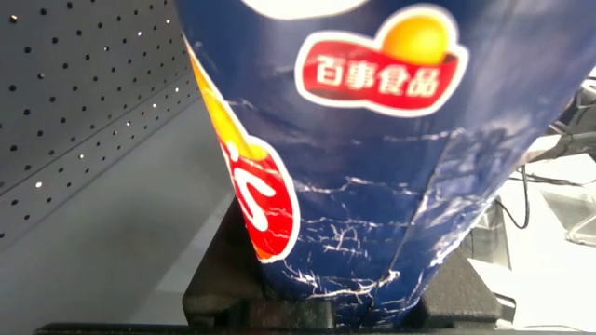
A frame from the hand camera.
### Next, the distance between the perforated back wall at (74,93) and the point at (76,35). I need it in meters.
approx. 0.057 m

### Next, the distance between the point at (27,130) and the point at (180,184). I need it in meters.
approx. 0.159 m

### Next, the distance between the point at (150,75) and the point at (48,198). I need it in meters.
approx. 0.186 m

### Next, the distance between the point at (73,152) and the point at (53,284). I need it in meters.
approx. 0.138 m

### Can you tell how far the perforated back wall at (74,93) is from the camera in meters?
approx. 0.309 m

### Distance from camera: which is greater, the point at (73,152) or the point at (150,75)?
the point at (150,75)

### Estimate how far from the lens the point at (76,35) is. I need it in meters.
approx. 0.289 m

